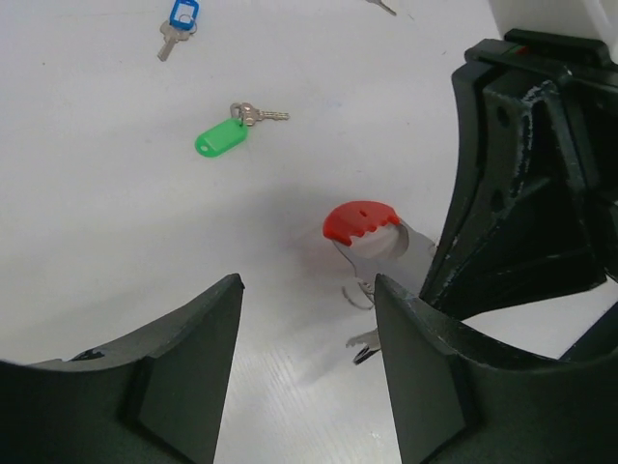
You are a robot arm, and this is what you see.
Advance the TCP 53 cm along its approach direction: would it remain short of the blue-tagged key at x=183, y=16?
No.

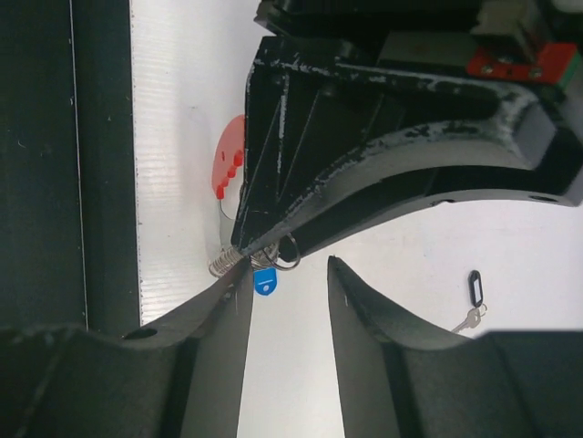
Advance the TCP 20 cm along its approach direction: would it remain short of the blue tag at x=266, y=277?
No.

